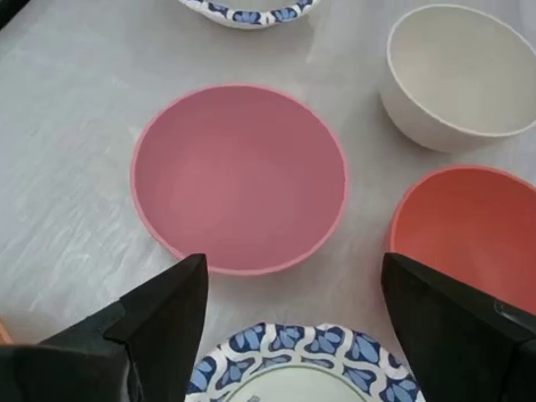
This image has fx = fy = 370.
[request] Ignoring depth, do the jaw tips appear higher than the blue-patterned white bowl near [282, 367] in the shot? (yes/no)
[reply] Yes.
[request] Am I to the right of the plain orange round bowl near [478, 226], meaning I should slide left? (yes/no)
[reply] No.
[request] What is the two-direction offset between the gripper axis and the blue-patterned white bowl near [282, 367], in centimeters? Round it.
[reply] Right 1 cm, down 15 cm.
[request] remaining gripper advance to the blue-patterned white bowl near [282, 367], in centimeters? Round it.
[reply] 12 cm.
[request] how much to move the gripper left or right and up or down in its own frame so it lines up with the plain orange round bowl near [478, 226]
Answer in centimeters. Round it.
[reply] Right 19 cm, down 7 cm.
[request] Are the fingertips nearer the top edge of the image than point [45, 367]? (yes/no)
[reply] Yes.
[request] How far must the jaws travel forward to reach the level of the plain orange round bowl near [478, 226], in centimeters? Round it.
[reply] 21 cm.
